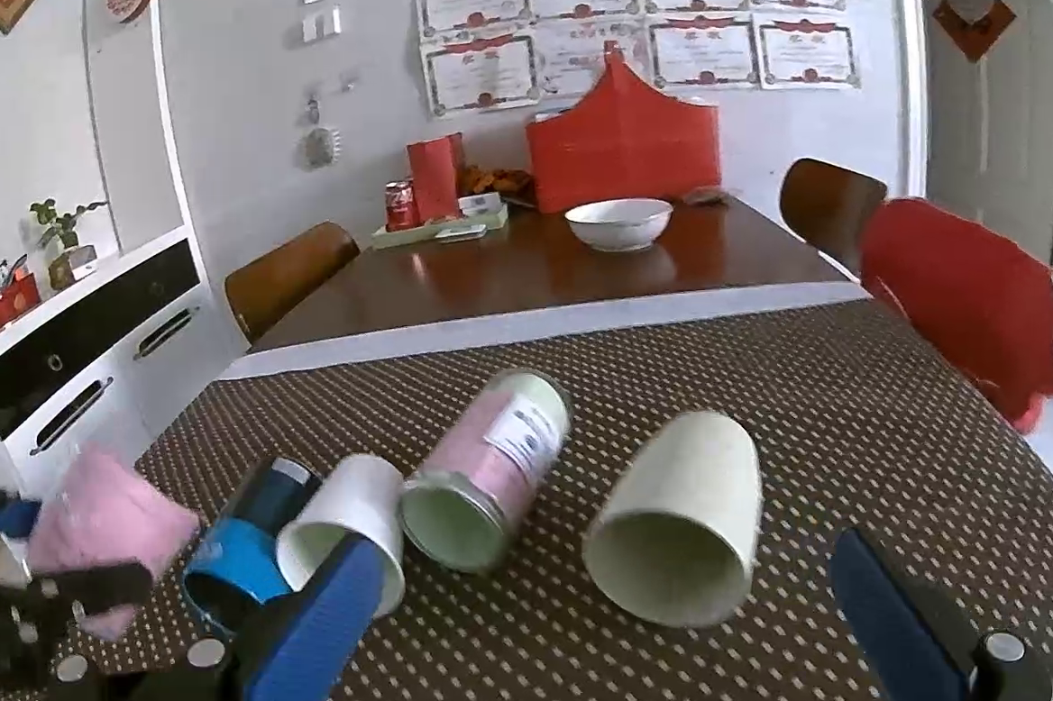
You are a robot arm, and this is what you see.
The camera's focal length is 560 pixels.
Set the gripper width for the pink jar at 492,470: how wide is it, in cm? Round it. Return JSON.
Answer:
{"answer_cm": 6}
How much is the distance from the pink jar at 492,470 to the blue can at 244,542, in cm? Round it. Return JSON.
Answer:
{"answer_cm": 15}
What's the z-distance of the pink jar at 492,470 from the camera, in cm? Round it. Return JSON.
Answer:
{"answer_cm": 30}
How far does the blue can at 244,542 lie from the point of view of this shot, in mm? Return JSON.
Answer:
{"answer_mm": 255}
